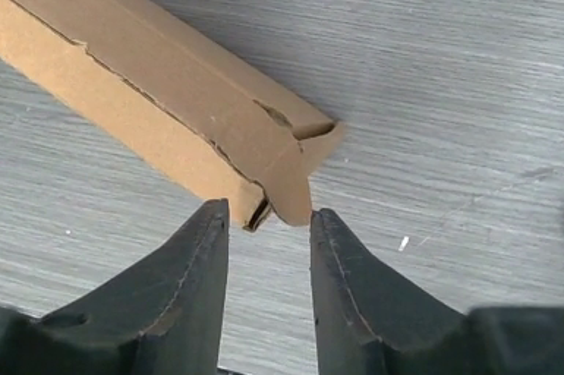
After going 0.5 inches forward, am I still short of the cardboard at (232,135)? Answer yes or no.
Yes

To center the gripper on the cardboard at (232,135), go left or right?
Left

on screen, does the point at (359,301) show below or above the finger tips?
Below

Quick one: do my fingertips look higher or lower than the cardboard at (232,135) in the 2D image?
Lower

